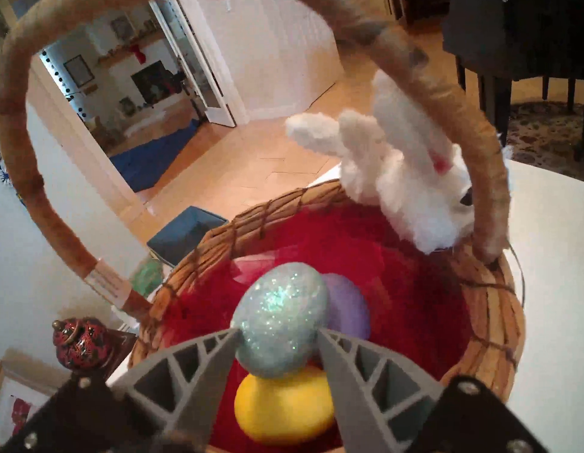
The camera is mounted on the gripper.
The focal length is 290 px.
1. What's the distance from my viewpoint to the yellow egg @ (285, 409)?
120 millimetres
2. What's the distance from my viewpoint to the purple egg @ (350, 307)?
141 millimetres
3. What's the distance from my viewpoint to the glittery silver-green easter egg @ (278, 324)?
117 millimetres
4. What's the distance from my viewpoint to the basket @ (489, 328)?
124 millimetres
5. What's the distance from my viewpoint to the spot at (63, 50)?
4124 millimetres
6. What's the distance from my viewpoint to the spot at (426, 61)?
83 millimetres
